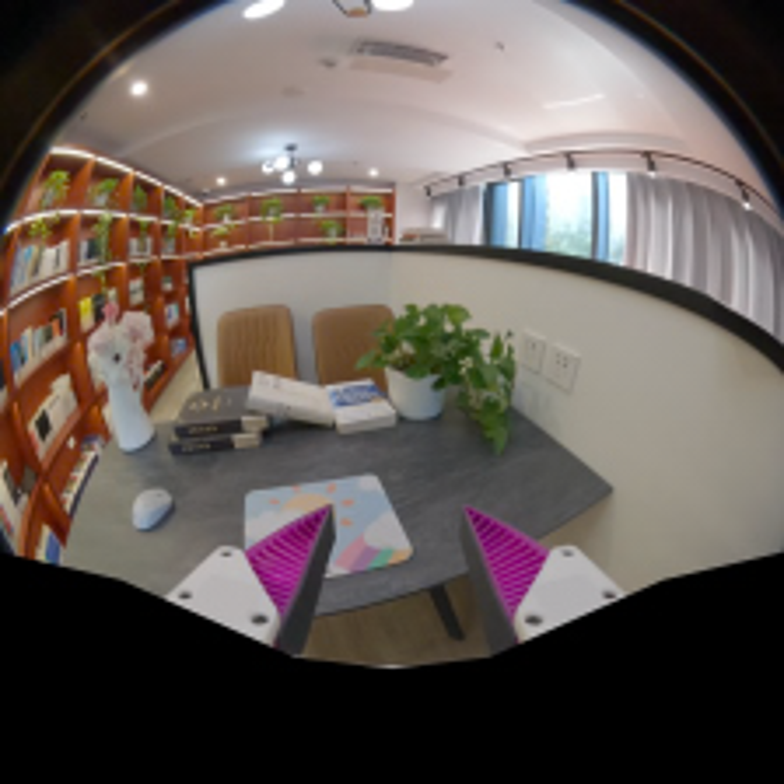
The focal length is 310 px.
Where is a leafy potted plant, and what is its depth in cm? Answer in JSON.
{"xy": [421, 351], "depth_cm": 62.3}
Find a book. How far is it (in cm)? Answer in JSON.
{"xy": [215, 411], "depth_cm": 63.6}
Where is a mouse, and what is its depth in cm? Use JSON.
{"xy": [152, 509], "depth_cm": 38.6}
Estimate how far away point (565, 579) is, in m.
0.074
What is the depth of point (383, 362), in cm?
70.9
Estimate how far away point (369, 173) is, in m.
3.497
